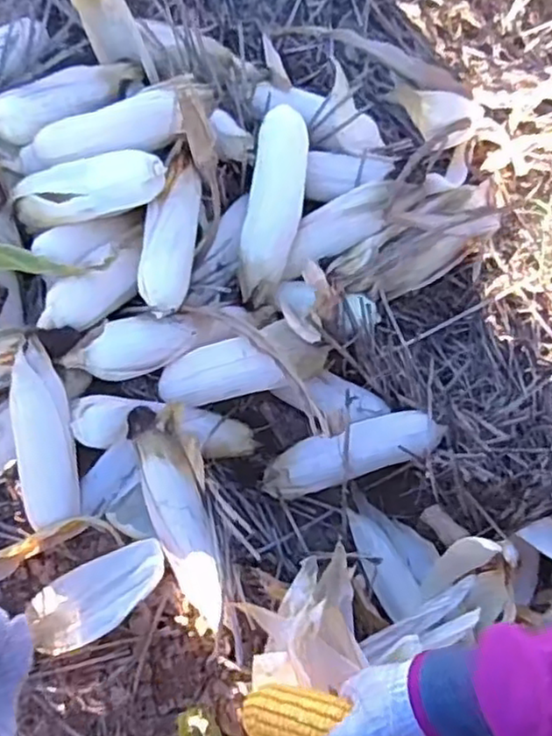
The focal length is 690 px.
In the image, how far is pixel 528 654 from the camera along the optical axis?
40.0 cm

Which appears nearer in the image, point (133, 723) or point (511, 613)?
point (511, 613)

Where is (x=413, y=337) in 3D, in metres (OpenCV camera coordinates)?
(0.170, -0.032, 0.857)

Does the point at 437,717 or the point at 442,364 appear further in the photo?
the point at 442,364

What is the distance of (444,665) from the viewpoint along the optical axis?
43.6cm

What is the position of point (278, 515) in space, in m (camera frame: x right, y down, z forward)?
(0.003, 0.179, 0.802)

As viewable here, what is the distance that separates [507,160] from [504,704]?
2.375ft

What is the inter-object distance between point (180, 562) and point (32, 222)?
1.399ft

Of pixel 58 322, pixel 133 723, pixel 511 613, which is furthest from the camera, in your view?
pixel 58 322

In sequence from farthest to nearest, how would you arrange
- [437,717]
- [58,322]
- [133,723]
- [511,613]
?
[58,322] > [133,723] > [511,613] > [437,717]

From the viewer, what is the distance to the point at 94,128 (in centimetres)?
84.2

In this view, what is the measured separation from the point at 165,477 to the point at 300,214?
1.163 feet

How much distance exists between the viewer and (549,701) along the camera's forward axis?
377 millimetres

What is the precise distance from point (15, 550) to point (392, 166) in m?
0.617

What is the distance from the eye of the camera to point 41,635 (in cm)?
73.6

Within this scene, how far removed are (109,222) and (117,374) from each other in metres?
0.179

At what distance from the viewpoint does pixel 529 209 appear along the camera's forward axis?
2.914 feet

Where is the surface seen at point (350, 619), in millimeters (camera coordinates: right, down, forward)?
(77, 262, 686)

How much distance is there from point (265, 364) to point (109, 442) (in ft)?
0.656

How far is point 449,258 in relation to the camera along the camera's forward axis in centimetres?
85.9

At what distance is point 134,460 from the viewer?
76.6cm

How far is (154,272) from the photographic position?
0.795 metres

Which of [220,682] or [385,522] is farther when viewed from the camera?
[385,522]
